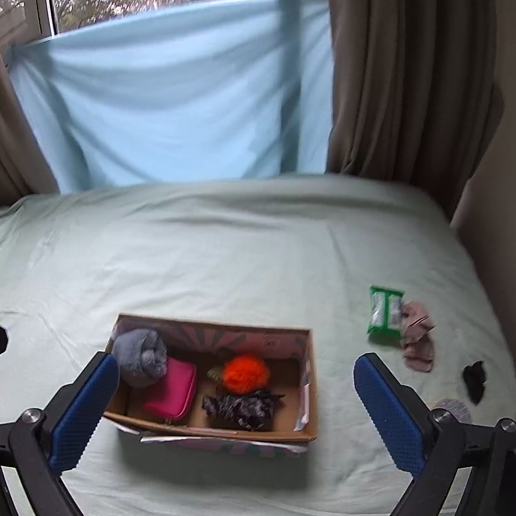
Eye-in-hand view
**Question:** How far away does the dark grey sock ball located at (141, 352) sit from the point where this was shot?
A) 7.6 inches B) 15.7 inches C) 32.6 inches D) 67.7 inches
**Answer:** B) 15.7 inches

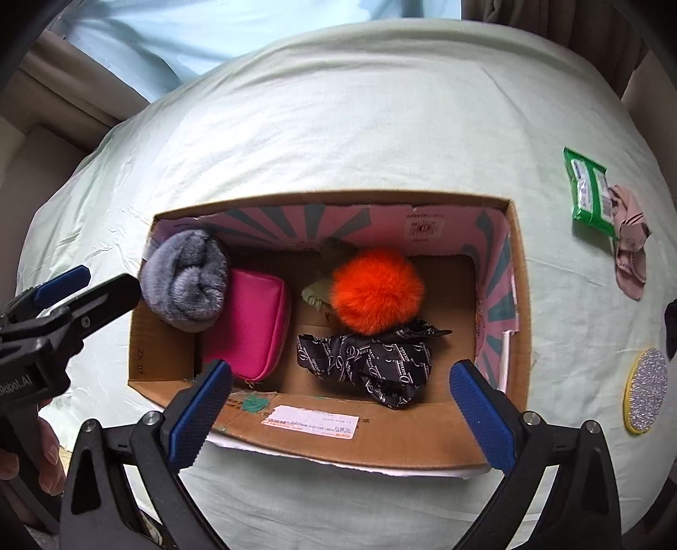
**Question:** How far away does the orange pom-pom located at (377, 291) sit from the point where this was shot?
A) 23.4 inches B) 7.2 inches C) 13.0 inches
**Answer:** B) 7.2 inches

